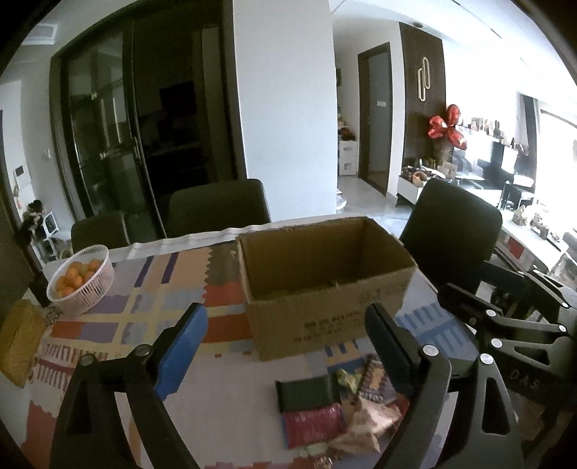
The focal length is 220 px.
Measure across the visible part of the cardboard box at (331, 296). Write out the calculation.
Actual size ≈ 19.8 cm
Edge pixels: (320, 222), (339, 342)
Apparent size = √((339 − 320)² + (342 − 222)²) = 121 px
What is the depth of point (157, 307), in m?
0.418
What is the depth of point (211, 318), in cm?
39.6
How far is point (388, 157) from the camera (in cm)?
246.8
